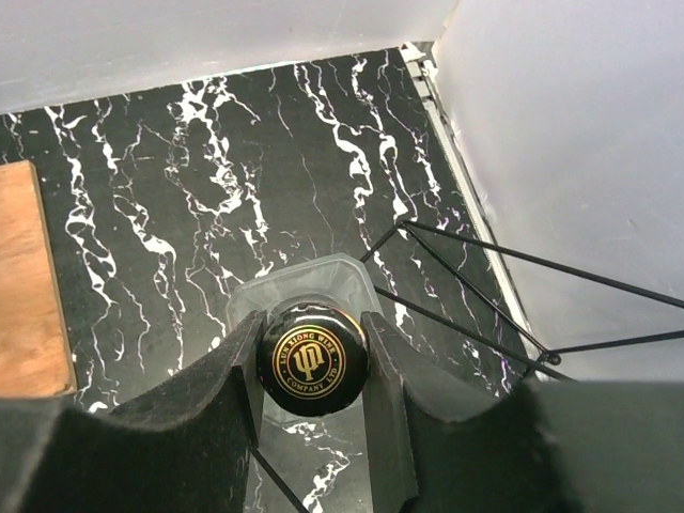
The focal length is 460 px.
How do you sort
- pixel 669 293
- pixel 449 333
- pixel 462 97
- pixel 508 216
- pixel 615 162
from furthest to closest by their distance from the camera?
1. pixel 462 97
2. pixel 508 216
3. pixel 449 333
4. pixel 615 162
5. pixel 669 293

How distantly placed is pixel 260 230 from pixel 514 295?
0.269 metres

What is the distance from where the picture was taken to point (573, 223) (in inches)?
16.39

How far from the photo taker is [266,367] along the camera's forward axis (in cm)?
9.4

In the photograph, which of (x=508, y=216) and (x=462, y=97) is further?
(x=462, y=97)

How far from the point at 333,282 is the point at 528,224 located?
0.217 m

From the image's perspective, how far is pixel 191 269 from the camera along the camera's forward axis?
430 millimetres

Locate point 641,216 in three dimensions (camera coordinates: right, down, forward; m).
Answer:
(0.219, -0.029, 0.346)

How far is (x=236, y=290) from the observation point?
425 mm

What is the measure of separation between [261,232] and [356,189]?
0.361 feet

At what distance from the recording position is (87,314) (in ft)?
1.316

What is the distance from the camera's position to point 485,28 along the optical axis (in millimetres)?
479

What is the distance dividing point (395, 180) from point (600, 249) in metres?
0.205

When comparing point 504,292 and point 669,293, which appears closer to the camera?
point 669,293

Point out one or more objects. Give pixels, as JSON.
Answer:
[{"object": "wine bottle", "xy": [312, 360]}]

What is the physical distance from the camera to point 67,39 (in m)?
0.408

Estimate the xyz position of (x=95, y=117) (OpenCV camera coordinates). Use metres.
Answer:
(-0.251, -0.142, 0.460)

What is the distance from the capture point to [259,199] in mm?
464
